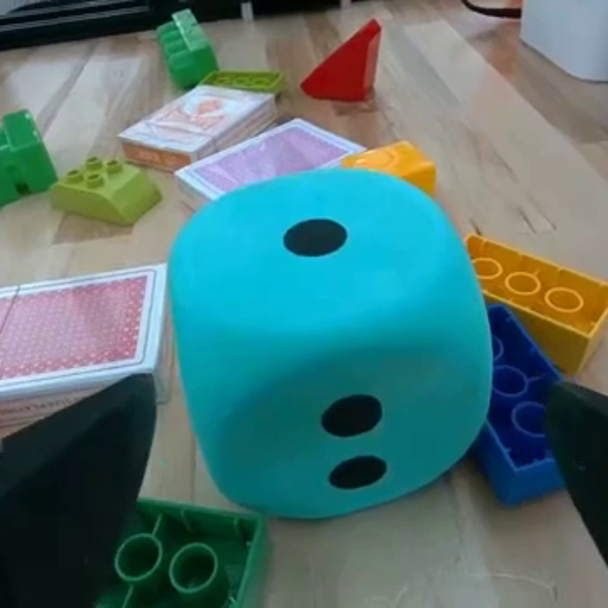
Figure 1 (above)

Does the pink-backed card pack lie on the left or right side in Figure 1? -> left
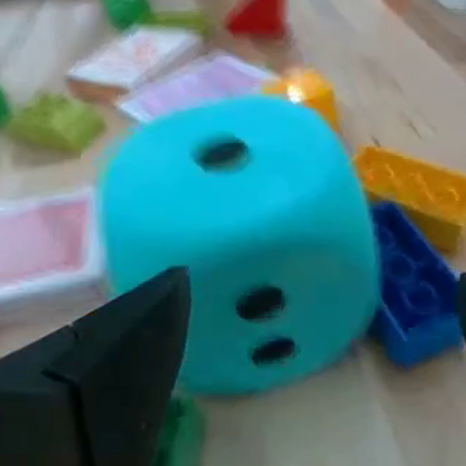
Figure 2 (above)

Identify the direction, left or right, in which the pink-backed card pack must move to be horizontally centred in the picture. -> right
